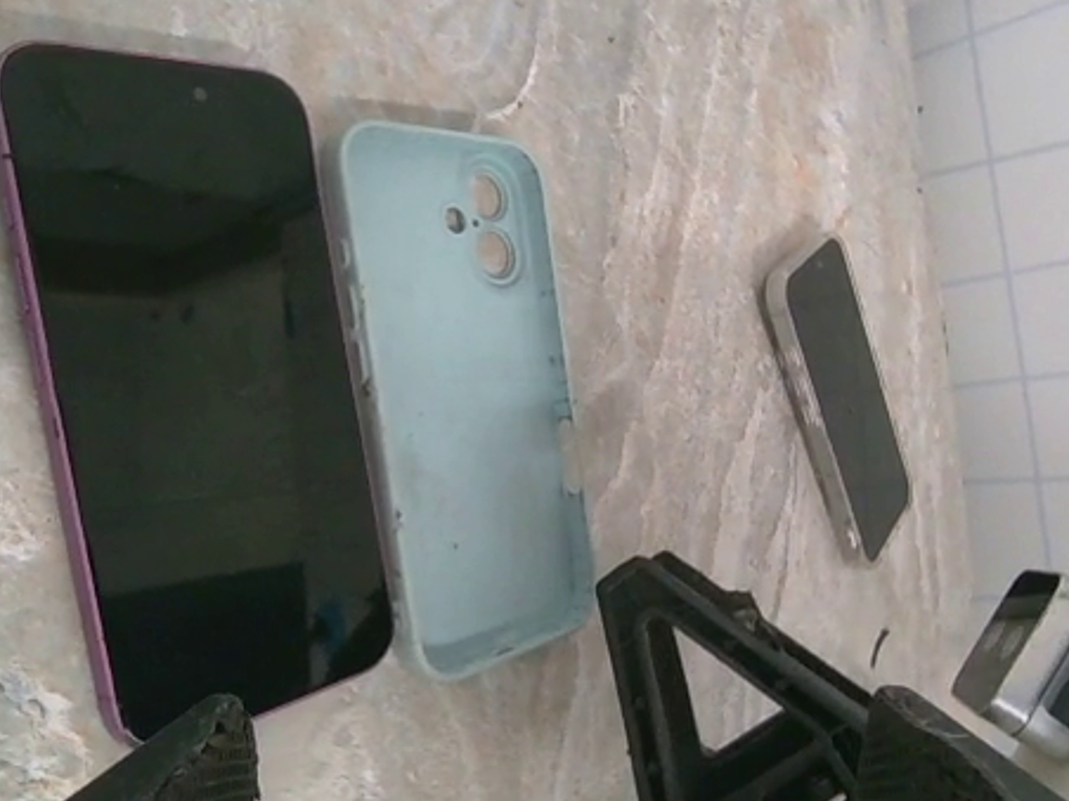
Locate the light blue phone case and estimate the distance from the camera (inches). If it isn't there, say "skip". -> (x=467, y=431), 10.5 inches
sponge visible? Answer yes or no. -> No.
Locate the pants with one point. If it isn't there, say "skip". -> skip
